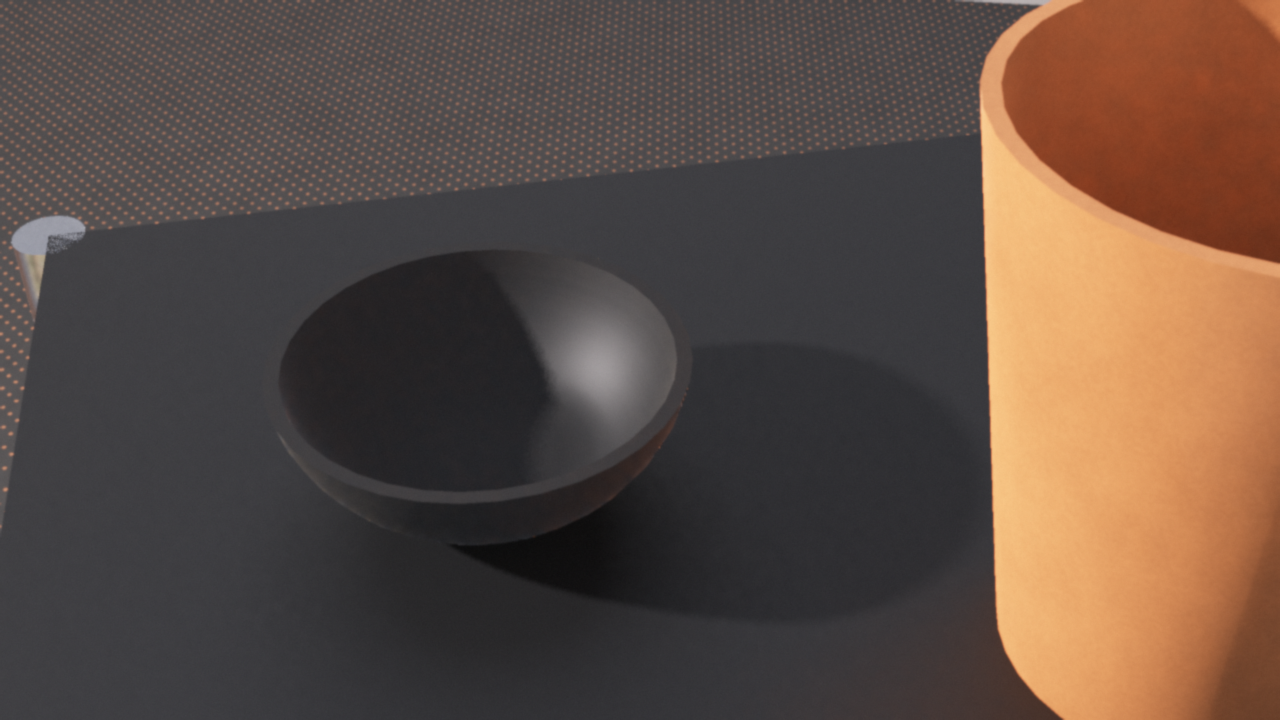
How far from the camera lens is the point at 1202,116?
0.964ft

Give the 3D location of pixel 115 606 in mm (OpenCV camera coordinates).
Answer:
(-97, 45, 321)

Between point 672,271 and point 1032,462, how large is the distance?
152 millimetres

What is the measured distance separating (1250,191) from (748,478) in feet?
0.36

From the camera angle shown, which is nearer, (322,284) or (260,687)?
(260,687)

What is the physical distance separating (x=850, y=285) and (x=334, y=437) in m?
0.13

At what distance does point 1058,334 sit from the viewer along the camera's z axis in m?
0.24

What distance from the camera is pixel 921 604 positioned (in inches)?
12.53

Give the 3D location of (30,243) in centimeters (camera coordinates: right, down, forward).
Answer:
(-14.6, -2.8, 41.9)

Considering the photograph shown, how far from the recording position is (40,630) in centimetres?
31.7

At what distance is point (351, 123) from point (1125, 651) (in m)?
2.33

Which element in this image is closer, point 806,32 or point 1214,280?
point 1214,280

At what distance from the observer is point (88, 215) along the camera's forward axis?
2.33 meters

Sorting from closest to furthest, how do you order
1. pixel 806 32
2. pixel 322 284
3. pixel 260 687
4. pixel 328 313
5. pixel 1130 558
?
pixel 1130 558
pixel 260 687
pixel 328 313
pixel 322 284
pixel 806 32

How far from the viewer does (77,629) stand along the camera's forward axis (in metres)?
0.32

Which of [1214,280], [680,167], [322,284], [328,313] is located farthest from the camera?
[680,167]

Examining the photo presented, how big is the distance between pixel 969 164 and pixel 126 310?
0.21 meters

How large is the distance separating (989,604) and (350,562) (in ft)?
0.39

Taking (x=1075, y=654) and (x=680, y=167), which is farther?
(x=680, y=167)

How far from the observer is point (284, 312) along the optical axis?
15.53 inches

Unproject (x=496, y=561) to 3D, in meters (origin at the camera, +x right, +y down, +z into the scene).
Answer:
(-0.027, 0.038, 0.329)

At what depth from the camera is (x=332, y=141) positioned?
97.68 inches

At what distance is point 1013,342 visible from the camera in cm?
25.9
